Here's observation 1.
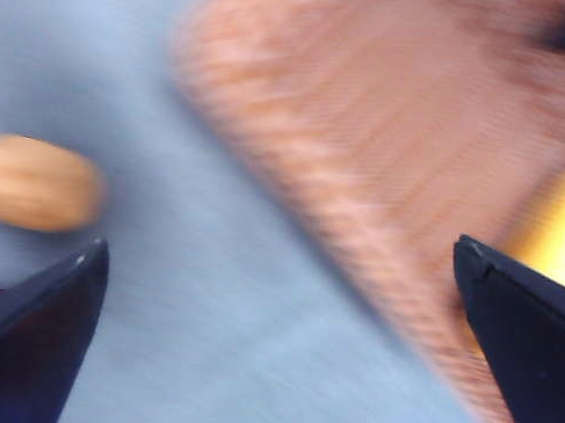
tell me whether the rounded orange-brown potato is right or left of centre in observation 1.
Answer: left
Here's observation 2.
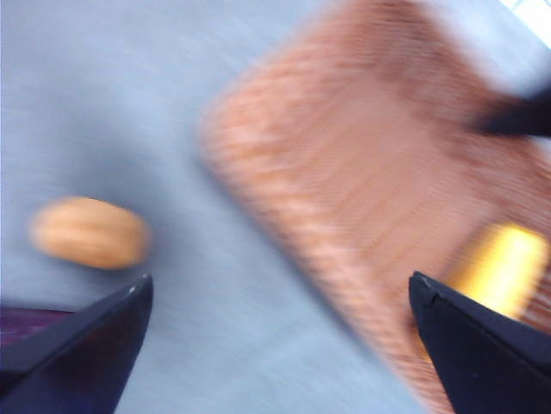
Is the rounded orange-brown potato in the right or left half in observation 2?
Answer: left
